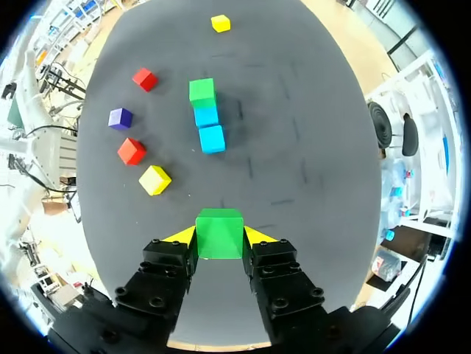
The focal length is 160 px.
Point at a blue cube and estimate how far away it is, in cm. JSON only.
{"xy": [211, 136], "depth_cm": 19.4}
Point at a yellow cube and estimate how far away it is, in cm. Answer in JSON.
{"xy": [154, 180], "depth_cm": 19.5}
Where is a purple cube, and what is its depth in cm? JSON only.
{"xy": [120, 121], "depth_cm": 20.3}
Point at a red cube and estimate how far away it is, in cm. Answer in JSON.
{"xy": [144, 77], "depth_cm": 20.4}
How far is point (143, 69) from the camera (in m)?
0.205
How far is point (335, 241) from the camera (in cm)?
21.1
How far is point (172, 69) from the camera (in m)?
0.233
